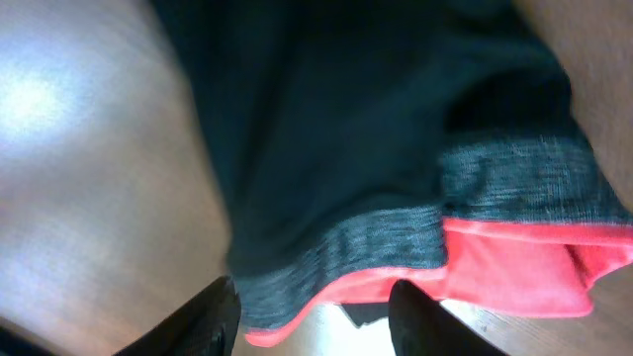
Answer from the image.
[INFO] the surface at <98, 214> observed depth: 25 centimeters.
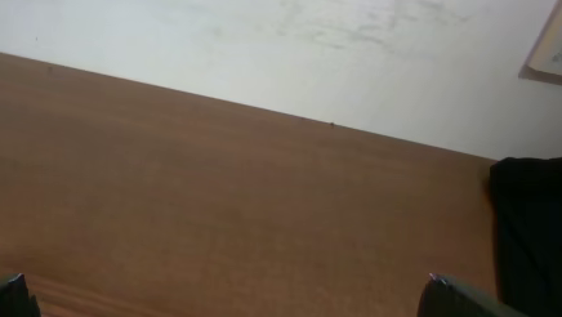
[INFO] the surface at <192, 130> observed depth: 52 centimeters.
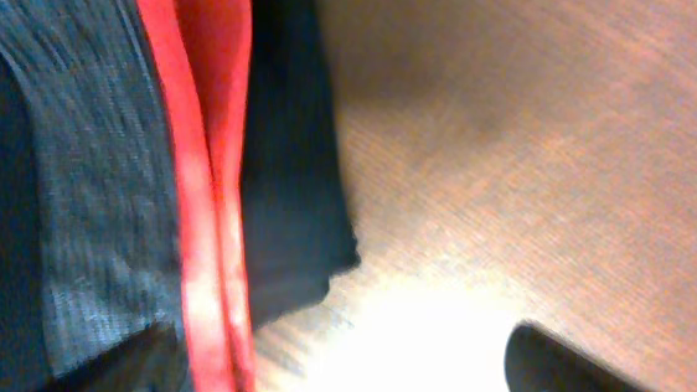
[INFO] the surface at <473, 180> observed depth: 14 centimeters.
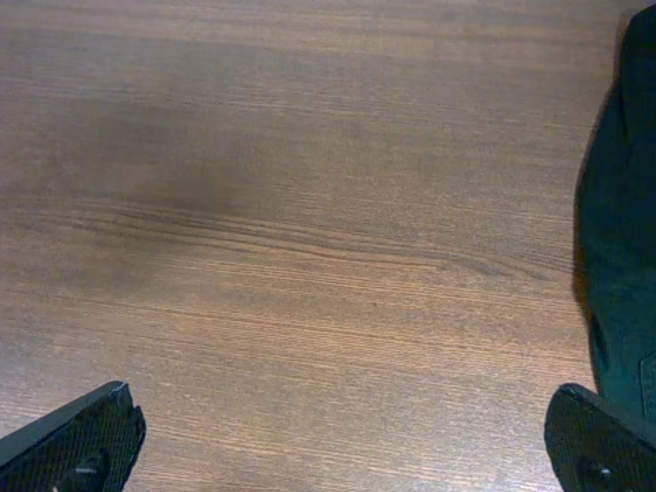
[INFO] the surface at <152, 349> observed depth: 40 centimeters.
